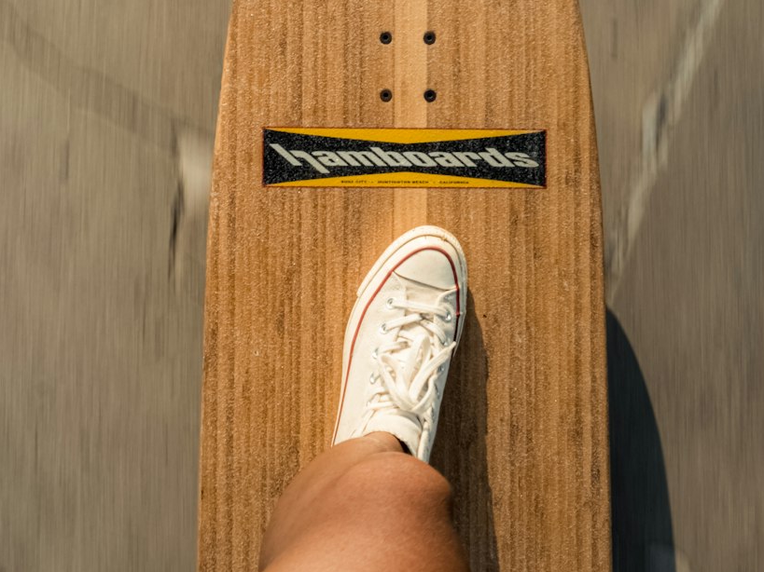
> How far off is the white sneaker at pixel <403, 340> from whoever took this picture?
About 1.12m.
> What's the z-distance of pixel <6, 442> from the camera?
Depth: 1.31m.
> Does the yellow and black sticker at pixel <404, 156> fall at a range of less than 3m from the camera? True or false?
True.
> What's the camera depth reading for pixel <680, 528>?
1.31m.
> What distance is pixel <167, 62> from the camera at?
1.32m, roughly.
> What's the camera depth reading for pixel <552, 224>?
Its depth is about 1.15m.
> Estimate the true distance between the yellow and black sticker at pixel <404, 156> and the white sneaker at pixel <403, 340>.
I'd say 0.17m.
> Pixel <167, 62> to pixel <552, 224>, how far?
Estimated: 0.46m.
